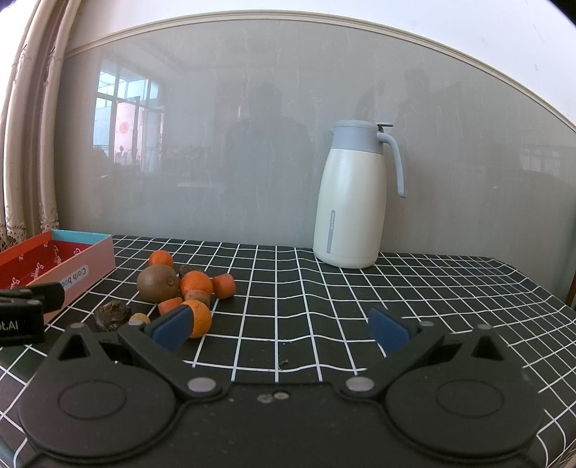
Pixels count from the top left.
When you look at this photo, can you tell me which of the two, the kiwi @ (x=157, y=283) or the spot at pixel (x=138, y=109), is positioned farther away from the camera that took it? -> Probably the spot at pixel (x=138, y=109).
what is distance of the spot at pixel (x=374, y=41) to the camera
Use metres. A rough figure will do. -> About 0.46 m from the camera.
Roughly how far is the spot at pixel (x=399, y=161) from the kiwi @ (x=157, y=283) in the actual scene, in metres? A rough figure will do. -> approx 0.40 m
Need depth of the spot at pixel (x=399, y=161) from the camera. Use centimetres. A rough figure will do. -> Its depth is about 40 cm.
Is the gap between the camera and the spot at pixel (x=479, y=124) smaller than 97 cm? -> yes
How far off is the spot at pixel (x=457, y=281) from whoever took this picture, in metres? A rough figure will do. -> The camera is 0.44 m from the spot at pixel (x=457, y=281).
